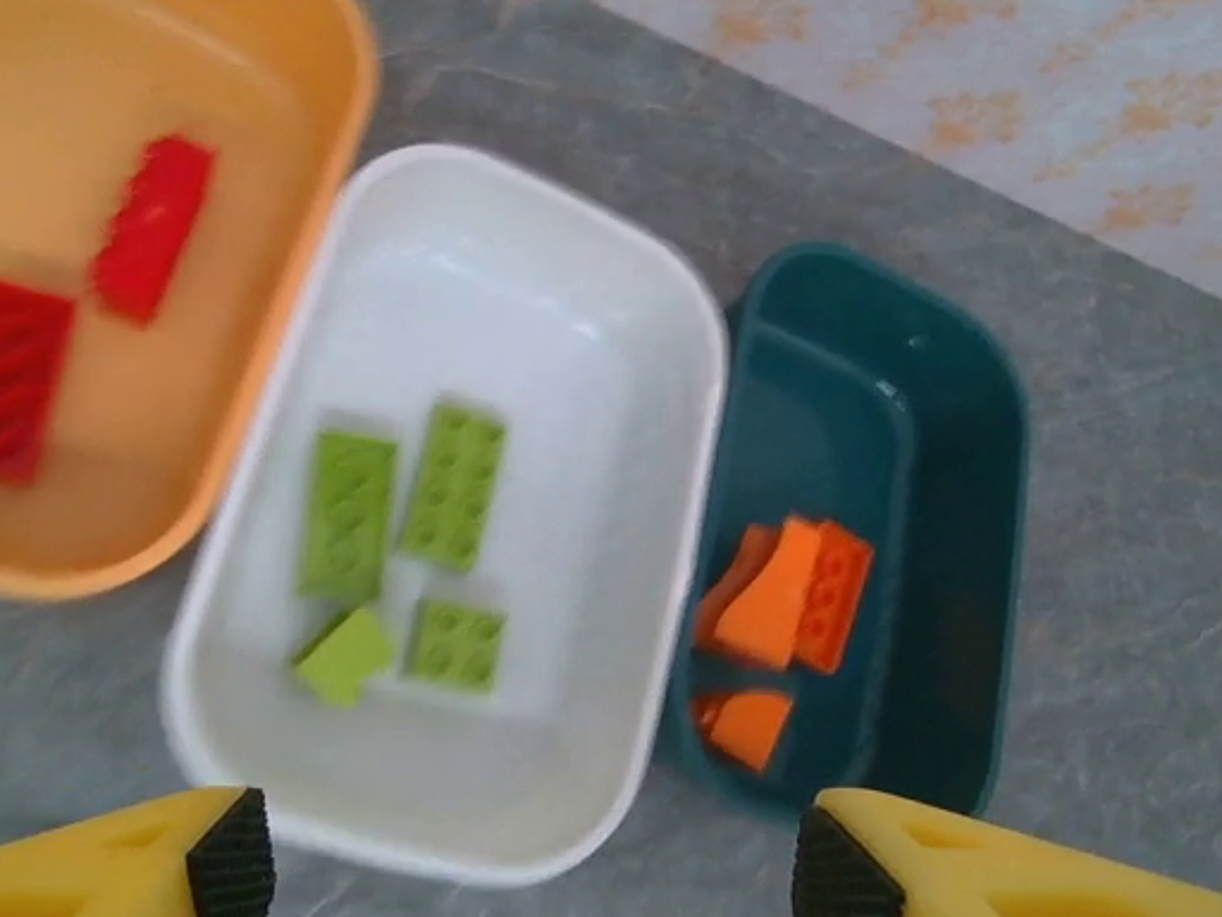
Query: Which one is the better candidate to be covered up by placing the other over it, the white tub near (476, 282) or the long red lego near (10, 359)?
Result: The long red lego
Query: Is the statement that the white tub near (476, 282) outsizes the long red lego near (10, 359) in real life untrue?
Result: No
Query: To pan the camera from the orange lego near (757, 626) toward the long red lego near (10, 359), which way should it not turn, left or right?
Result: Right
Query: If the image centre were the origin and the x-axis pointed right, would the long red lego near (10, 359)'s x value be positive or negative?
Result: Negative
